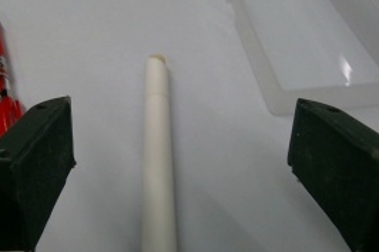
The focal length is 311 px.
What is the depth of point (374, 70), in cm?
16.7
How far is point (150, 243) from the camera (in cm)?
11.1
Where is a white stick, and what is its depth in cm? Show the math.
Position in the image: (160, 157)
Edges: (144, 158), (173, 158)
Span in pixels = 173 - 144 = 29 px
True span ≈ 1.2 cm
Depth = focal length · true span / span in pixels = 311 · 1.2 / 29 = 12.9 cm
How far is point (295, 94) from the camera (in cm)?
15.0
